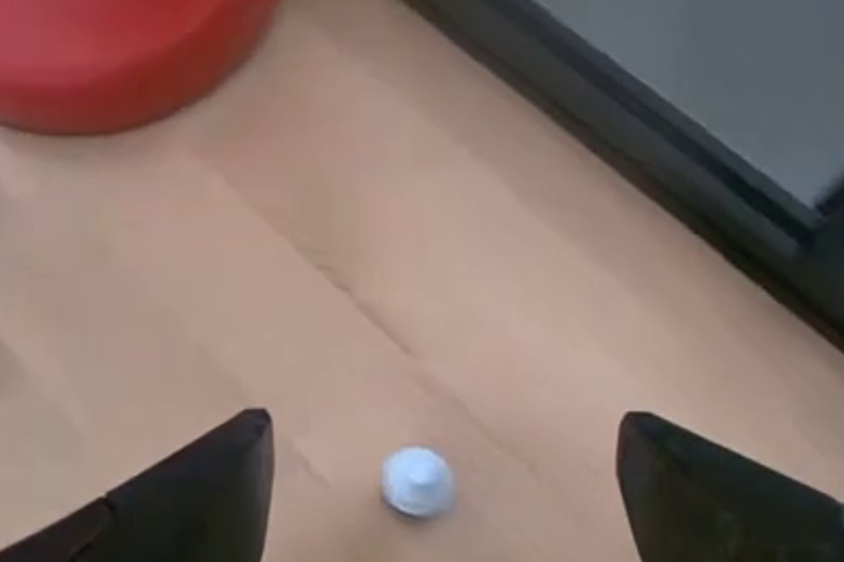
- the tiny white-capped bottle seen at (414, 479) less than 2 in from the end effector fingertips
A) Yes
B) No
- B
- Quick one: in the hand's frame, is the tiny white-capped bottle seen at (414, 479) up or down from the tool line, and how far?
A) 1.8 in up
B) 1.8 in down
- B
